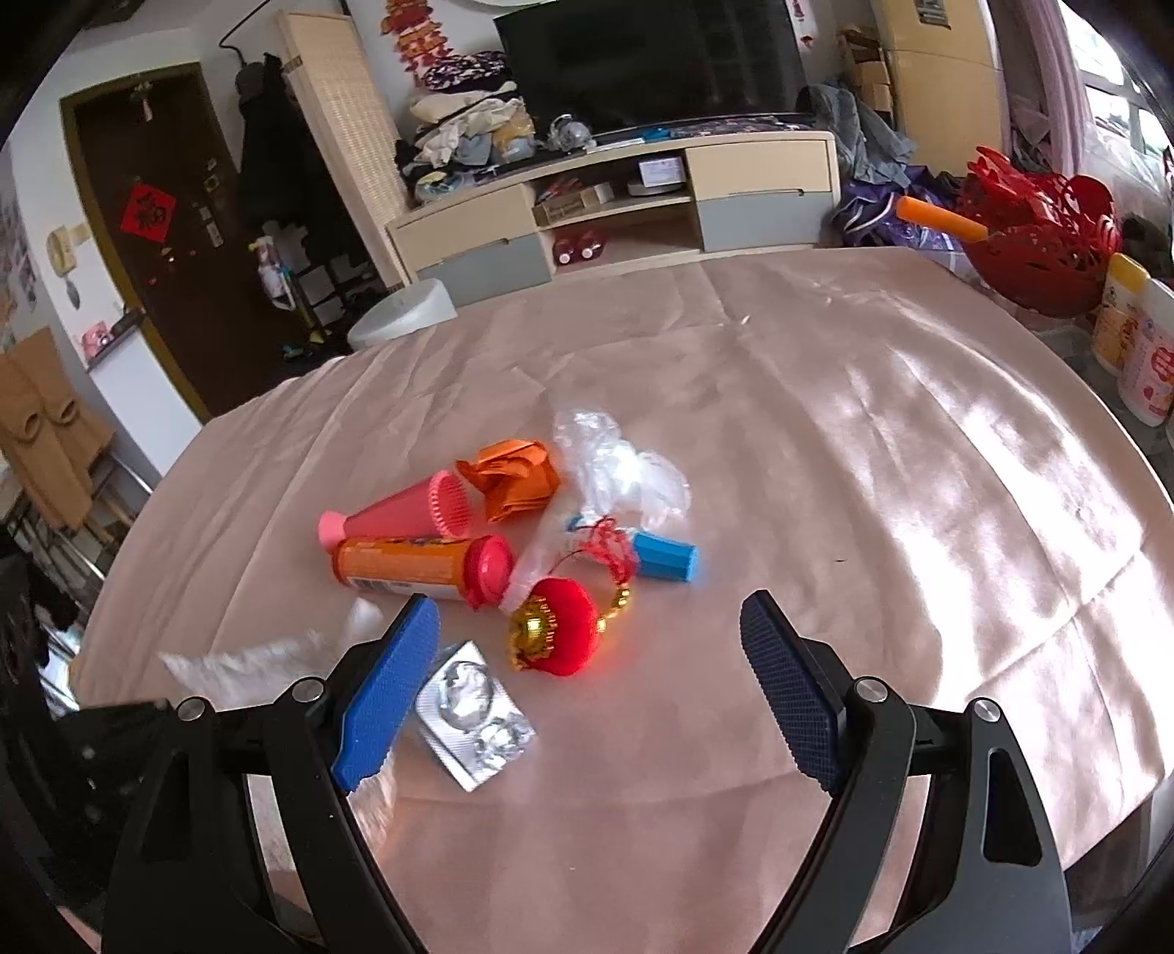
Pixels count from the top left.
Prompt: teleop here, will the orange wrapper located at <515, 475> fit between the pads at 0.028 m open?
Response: Nope.

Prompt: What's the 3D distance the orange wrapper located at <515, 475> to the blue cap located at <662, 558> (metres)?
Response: 0.085

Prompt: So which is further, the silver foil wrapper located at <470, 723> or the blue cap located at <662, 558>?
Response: blue cap

